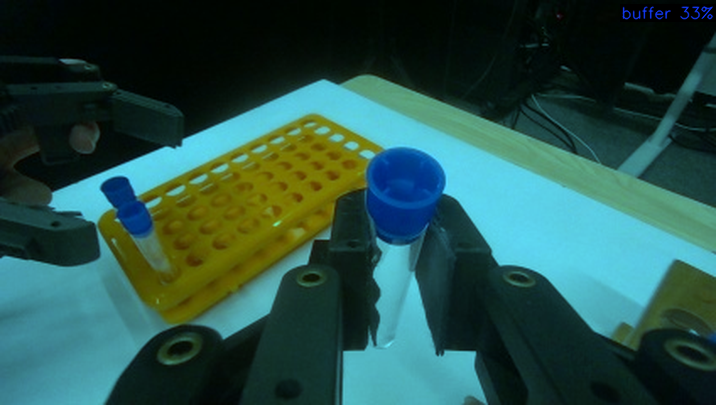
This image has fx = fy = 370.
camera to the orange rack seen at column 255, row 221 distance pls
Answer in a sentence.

The camera is separated from the orange rack seen at column 255, row 221 by 301 mm.

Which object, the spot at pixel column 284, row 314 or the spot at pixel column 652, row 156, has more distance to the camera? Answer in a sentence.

Of the spot at pixel column 284, row 314 and the spot at pixel column 652, row 156, the more remote from the camera is the spot at pixel column 652, row 156.

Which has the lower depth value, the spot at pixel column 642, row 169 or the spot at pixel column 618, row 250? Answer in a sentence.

In the comparison between the spot at pixel column 642, row 169 and the spot at pixel column 618, row 250, the closer to the camera is the spot at pixel column 618, row 250.

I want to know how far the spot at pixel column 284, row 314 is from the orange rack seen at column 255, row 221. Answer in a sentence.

The orange rack seen at column 255, row 221 lies at a distance from the spot at pixel column 284, row 314 of about 251 mm.

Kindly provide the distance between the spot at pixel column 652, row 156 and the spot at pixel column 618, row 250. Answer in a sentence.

The vector from the spot at pixel column 652, row 156 to the spot at pixel column 618, row 250 has a length of 1412 mm.

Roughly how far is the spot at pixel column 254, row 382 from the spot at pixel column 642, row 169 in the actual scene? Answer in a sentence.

The distance of the spot at pixel column 254, row 382 from the spot at pixel column 642, row 169 is about 1686 mm.

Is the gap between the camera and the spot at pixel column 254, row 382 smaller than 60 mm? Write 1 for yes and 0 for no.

1

